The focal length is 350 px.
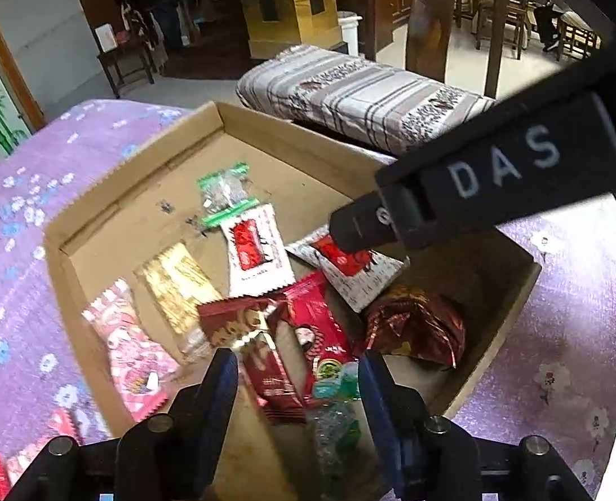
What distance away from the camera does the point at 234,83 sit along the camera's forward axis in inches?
88.47

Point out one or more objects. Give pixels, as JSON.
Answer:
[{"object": "green-and-clear candy packet", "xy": [336, 420]}]

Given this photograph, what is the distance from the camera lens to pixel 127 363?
17.2 cm

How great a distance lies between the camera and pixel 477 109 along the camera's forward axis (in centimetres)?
59.4

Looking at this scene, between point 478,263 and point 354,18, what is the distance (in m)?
2.467

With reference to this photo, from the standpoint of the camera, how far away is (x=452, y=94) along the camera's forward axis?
0.656 meters

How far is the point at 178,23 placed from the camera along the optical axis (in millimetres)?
2562

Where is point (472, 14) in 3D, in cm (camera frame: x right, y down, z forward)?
(166.7, -239.1, 261.2)

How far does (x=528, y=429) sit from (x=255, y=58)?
2.444 m

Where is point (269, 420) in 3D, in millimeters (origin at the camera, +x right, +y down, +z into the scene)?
(-17, 77, 143)

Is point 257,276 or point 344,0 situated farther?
point 344,0

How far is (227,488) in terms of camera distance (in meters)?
0.126

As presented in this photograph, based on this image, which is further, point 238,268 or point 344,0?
point 344,0

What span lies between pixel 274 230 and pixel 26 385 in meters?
0.230

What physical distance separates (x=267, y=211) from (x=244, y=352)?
0.110m

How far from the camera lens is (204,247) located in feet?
0.772

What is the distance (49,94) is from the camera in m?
2.943
